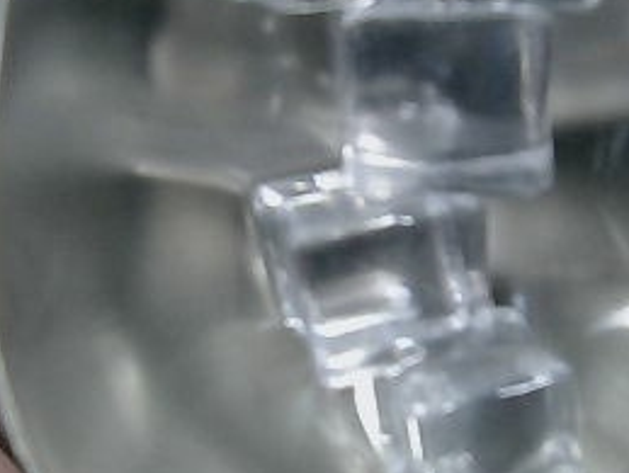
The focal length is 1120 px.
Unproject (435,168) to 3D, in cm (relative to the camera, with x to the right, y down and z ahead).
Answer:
(1.2, -0.7, 11.4)

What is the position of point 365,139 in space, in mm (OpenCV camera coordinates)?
(5, -10, 114)

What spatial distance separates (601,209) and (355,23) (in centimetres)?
3.3

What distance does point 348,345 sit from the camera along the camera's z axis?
11.1cm

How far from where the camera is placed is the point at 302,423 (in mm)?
112

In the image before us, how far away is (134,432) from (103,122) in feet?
0.106

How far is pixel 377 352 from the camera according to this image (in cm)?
11.1

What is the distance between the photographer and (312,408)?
0.112m

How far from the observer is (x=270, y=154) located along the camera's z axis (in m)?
0.120

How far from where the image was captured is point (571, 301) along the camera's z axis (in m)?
0.117

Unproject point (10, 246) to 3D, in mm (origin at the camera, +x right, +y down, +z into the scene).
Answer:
(-30, 1, 113)

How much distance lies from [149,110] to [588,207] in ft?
0.156

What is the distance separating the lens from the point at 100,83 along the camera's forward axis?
0.118 metres

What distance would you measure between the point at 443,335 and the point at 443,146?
19 millimetres

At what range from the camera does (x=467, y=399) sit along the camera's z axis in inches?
4.17

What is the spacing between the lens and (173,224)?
0.389 feet

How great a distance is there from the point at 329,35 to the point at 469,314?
32mm
